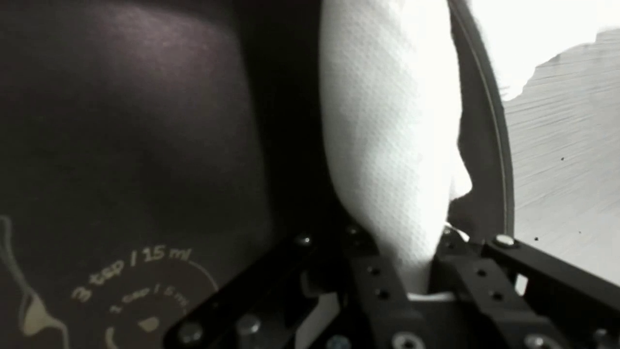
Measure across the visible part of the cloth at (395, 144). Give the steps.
Physical size ~ 4.7 cm
Edges: (326, 152), (458, 137)
Apparent size = sqrt((458 - 326)**2 + (152 - 137)**2) = 133 px
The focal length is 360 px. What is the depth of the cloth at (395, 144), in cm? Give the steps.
Depth = focal length * physical size / apparent size = 360 * 4.7 / 133 = 12.7 cm
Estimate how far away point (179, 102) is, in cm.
13.1
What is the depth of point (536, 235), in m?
0.30
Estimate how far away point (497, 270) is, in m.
0.10
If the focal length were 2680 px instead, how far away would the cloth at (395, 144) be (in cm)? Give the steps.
Depth = focal length * physical size / apparent size = 2680 * 4.7 / 133 = 94.7 cm
